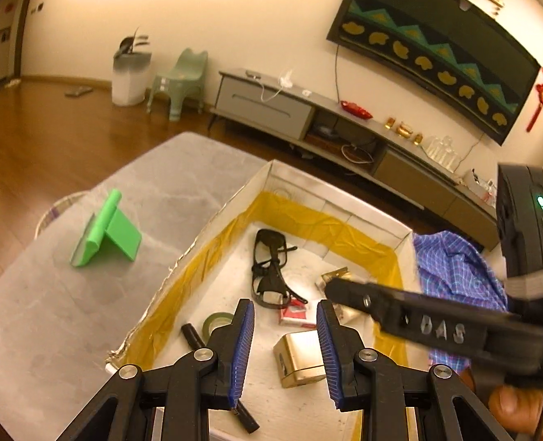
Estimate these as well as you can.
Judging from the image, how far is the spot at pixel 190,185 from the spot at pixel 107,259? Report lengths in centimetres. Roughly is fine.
~21 cm
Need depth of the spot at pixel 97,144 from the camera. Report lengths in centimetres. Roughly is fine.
~127 cm
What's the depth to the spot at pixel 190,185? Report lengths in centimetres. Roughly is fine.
~45 cm
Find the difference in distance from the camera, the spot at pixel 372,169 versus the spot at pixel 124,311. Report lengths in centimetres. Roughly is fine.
~124 cm
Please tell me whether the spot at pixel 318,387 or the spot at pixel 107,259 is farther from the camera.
the spot at pixel 107,259
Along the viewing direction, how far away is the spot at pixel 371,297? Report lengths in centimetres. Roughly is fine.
~13 cm
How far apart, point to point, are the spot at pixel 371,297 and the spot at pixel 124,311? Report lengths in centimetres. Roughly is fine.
~26 cm
